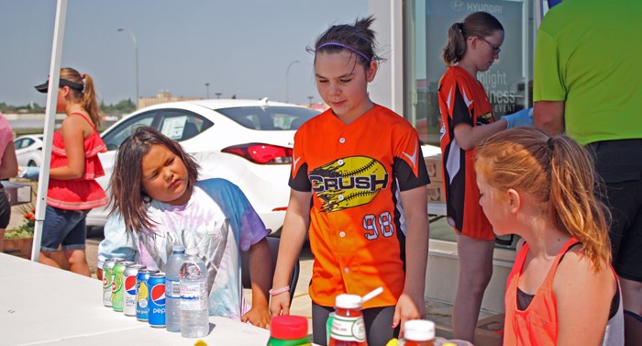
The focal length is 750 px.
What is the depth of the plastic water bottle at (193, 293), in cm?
223.4
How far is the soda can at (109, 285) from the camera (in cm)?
263.9
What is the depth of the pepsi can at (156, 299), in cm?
237.3
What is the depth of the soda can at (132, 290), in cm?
250.6
